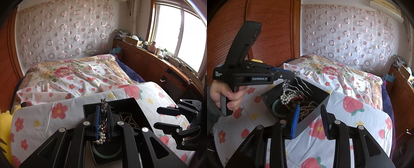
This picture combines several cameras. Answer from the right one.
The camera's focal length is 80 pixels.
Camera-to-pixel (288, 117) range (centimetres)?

8 centimetres

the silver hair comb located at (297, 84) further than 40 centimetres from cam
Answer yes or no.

no

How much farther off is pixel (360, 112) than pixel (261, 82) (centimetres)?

10 centimetres

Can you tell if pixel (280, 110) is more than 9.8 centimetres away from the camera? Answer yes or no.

yes

